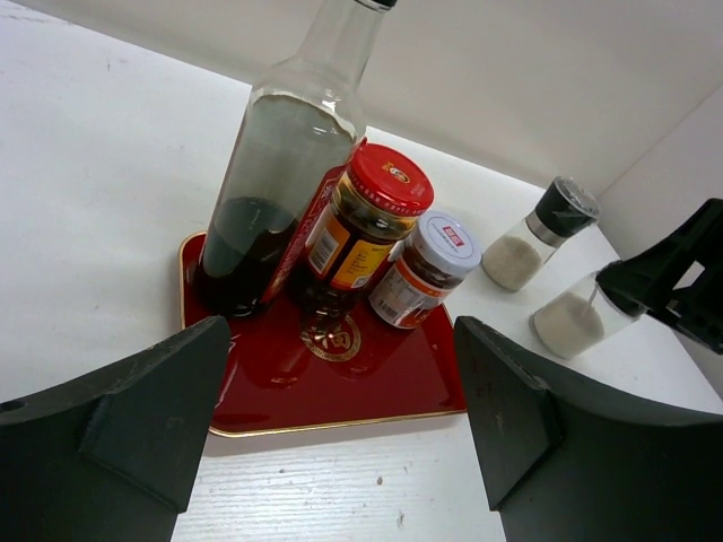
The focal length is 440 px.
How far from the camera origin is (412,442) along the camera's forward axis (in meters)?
0.334

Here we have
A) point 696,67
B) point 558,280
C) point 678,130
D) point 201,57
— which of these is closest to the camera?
point 201,57

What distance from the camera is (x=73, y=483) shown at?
0.224 feet

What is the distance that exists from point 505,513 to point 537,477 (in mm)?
24

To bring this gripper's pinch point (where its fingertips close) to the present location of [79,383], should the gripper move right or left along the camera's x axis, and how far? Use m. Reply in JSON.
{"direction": "left", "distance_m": 0.050}

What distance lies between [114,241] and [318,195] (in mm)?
180

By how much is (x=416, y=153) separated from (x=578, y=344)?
35.2cm

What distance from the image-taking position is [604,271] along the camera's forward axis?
17.06 inches

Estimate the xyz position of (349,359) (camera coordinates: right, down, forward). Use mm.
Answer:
(-3, 66, 353)

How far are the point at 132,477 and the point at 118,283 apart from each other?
0.255 meters

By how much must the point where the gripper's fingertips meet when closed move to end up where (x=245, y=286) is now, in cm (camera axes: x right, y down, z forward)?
(-6.8, -1.1, 14.8)

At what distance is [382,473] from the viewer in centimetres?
30.7

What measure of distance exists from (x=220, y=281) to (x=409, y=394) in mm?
175

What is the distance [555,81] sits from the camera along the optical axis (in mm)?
661

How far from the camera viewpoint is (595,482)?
6.4 cm

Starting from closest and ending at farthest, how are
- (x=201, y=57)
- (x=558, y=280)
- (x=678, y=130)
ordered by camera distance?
(x=201, y=57) → (x=558, y=280) → (x=678, y=130)

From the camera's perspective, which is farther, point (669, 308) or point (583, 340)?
point (583, 340)

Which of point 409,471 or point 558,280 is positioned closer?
point 409,471

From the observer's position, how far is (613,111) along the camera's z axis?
723mm

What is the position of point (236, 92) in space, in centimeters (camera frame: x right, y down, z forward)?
(-14.3, -22.7, 53.7)

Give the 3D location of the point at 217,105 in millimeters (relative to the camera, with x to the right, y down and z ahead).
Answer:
(-155, -196, 500)

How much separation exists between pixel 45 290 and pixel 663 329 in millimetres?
764

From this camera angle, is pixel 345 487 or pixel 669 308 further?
pixel 669 308

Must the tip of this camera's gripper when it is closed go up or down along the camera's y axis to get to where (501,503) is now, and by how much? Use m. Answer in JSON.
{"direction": "down", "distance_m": 0.038}

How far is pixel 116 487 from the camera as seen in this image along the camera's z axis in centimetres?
8.1

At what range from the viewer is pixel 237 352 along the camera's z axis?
312mm

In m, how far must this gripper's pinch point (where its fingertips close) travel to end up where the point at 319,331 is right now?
0.209
